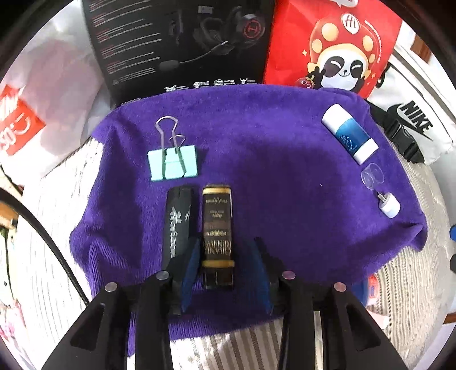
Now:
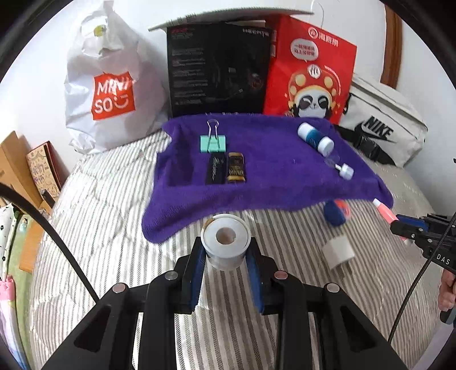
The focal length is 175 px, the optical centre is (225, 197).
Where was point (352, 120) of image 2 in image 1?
[386, 98]
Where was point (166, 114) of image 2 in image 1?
[106, 100]
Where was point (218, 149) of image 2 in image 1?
[183, 174]
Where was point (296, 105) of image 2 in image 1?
[320, 69]
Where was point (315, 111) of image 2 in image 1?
[344, 80]
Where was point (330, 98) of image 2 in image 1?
[366, 65]
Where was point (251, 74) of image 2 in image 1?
[242, 15]
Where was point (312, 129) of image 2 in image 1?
[349, 119]
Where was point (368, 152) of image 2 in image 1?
[402, 148]
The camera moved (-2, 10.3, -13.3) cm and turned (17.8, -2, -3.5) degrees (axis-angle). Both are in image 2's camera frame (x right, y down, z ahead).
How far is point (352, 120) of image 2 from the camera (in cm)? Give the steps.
In image 1: (386, 98)
Lens distortion: too large to triangulate
Depth: about 35.4 cm
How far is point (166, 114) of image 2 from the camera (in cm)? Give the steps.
In image 1: (106, 100)
Lens distortion: too large to triangulate
Depth: about 34.1 cm
